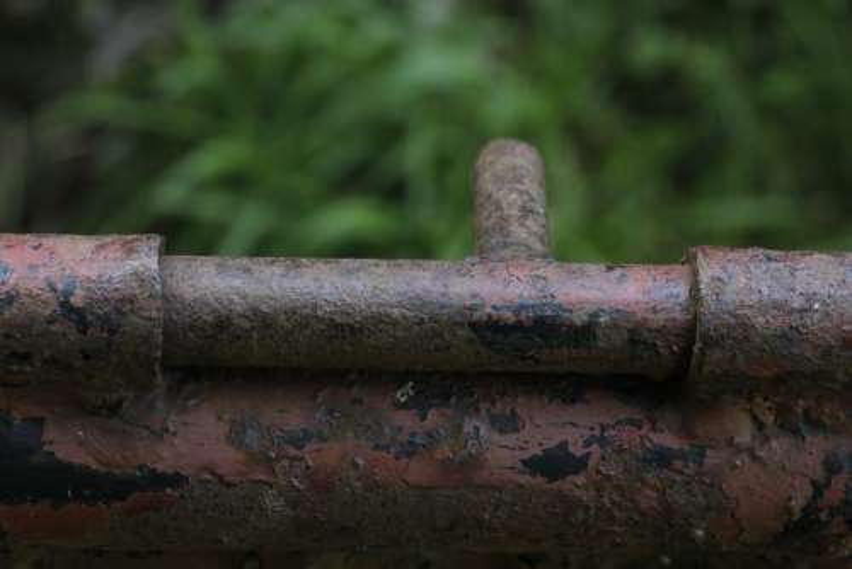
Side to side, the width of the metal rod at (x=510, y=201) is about 1.3 centimeters.
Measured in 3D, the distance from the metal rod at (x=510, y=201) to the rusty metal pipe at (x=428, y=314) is 5.6 centimeters.
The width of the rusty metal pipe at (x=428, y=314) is 1.7 centimeters.
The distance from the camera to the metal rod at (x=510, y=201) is 39.8 centimeters.
